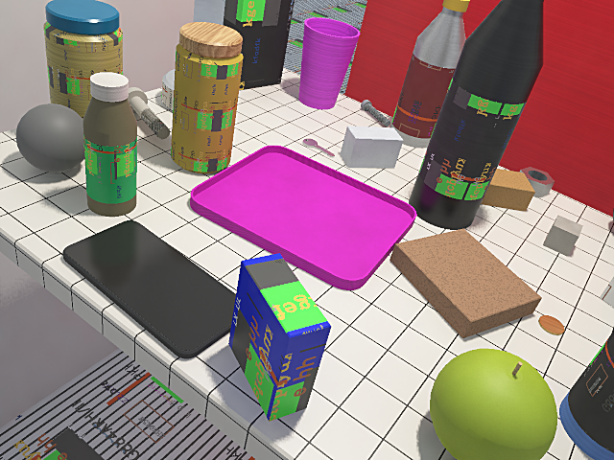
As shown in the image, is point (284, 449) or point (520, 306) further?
point (520, 306)

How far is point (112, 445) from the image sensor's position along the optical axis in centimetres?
110.9

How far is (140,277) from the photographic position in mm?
453

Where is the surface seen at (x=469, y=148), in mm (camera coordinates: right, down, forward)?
(161, -81, 554)

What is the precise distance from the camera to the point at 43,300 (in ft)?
3.359

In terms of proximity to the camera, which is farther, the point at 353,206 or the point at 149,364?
the point at 353,206

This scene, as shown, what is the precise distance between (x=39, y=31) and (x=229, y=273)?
516 mm

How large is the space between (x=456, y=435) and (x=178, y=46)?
42.6 centimetres

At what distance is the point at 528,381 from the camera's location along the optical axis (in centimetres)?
35.1

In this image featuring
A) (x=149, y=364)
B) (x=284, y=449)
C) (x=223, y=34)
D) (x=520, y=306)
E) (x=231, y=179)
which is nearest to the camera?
(x=284, y=449)

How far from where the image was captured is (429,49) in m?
0.689

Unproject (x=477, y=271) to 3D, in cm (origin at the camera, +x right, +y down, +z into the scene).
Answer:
(15.9, 3.9, 52.3)

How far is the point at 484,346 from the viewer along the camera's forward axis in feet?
1.561

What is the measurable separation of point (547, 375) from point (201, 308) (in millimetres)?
288

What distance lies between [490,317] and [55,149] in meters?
0.422

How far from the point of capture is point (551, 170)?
1.061 m

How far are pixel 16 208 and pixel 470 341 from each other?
0.419 m

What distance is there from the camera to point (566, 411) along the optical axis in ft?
1.382

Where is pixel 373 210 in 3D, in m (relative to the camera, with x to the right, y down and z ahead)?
(0.073, -0.021, 0.609)

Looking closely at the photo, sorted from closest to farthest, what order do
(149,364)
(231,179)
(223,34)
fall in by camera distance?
(149,364)
(223,34)
(231,179)

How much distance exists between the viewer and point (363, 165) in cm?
68.5

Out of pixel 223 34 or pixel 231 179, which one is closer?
pixel 223 34

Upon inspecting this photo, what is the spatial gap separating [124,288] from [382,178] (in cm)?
35.0
